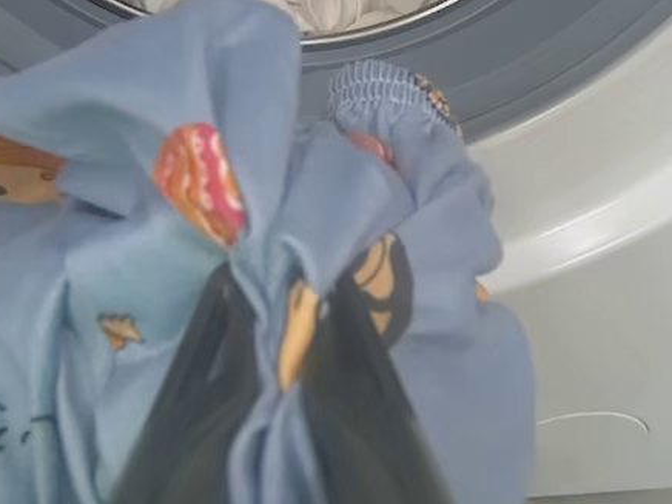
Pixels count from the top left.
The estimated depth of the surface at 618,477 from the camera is 52.1 cm.
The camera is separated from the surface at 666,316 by 38.0 cm.
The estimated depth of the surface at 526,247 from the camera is 33.9 cm.
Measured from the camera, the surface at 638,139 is 30.6 cm away.
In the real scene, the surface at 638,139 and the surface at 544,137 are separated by 3.9 cm, point to point.
